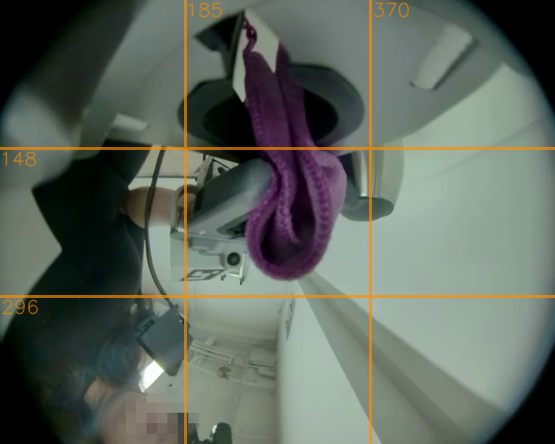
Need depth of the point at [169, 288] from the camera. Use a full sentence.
The camera is separated from the point at [169, 288] by 6.7 feet.
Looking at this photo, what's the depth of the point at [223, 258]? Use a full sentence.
The point at [223, 258] sits 0.5 feet from the camera.
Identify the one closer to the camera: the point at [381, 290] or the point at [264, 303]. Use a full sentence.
Weighing the point at [381, 290] against the point at [264, 303] for camera distance, the nearer is the point at [381, 290].
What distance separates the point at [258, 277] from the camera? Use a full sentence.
Seen from the camera, the point at [258, 277] lies at a depth of 6.7 feet.
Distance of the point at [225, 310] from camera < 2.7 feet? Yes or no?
no
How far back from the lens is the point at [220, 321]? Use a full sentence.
Relative to the camera, the point at [220, 321] sits at a depth of 6.4 feet.
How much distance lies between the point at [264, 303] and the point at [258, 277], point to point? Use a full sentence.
The point at [264, 303] and the point at [258, 277] are 1.6 feet apart.
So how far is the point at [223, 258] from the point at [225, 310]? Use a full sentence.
The estimated distance from the point at [225, 310] to the point at [223, 258] is 8.2 feet.
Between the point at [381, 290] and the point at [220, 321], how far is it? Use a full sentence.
distance from the point at [220, 321] to the point at [381, 290] is roughly 8.5 feet
